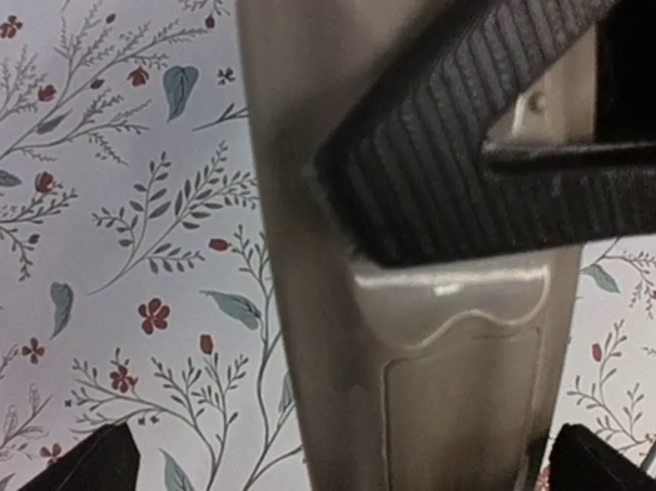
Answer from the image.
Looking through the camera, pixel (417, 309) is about 6 centimetres away.
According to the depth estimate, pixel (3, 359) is 22 centimetres from the camera.
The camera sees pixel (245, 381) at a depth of 24 centimetres.
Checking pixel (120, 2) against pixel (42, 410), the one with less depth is pixel (42, 410).
